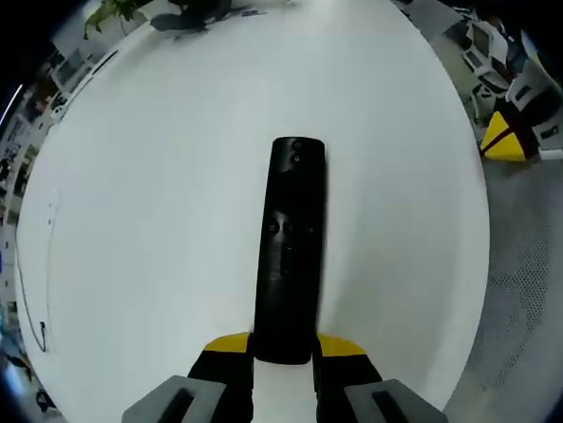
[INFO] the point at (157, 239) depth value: 5.3 in
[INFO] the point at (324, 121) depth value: 6.0 in
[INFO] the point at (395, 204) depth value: 5.1 in
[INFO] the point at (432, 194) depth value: 5.2 in
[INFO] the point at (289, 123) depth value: 6.0 in
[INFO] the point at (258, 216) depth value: 5.3 in
